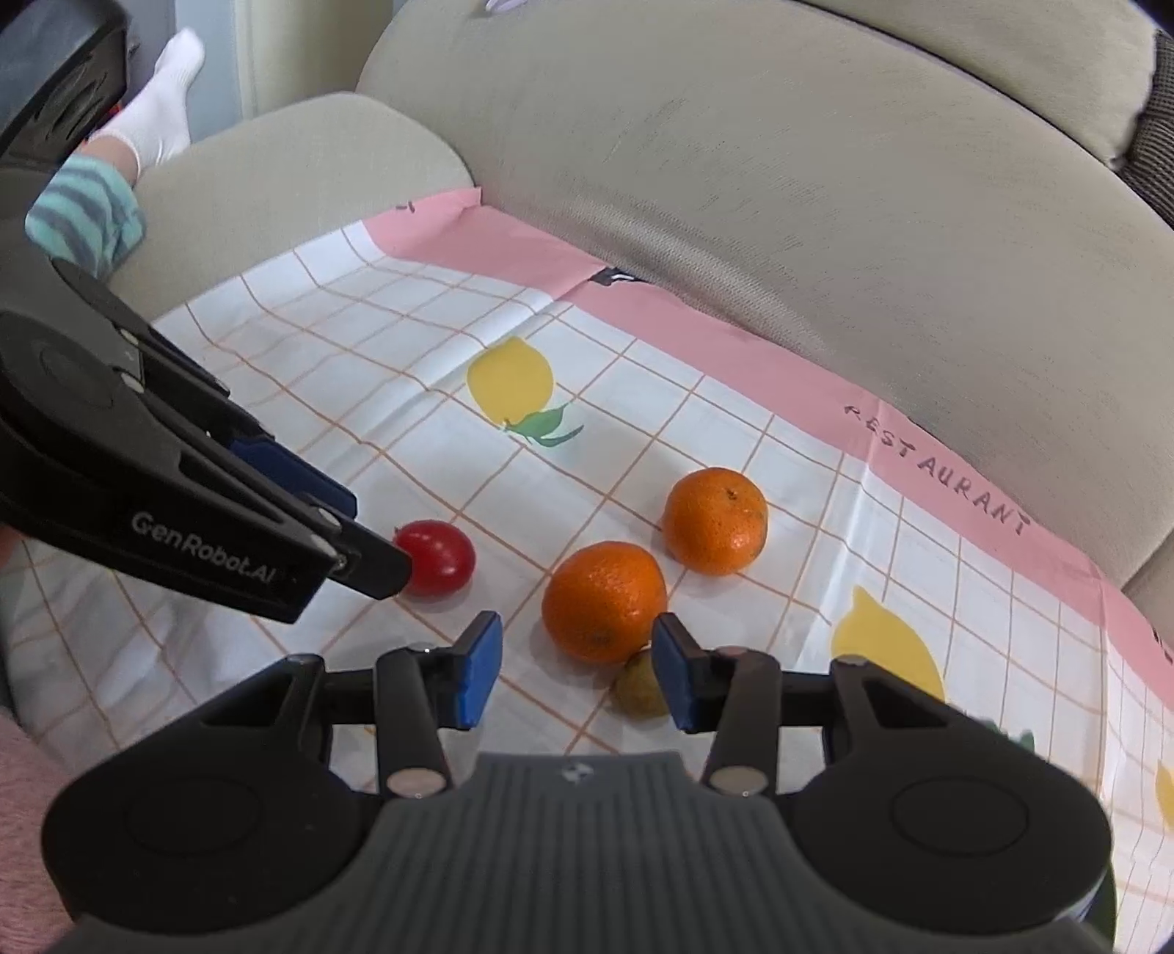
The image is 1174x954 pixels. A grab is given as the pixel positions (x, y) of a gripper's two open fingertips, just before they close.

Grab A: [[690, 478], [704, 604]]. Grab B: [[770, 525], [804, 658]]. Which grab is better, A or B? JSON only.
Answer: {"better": "A", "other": "slips"}

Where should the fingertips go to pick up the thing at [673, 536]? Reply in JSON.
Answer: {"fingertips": [[642, 498], [771, 577]]}

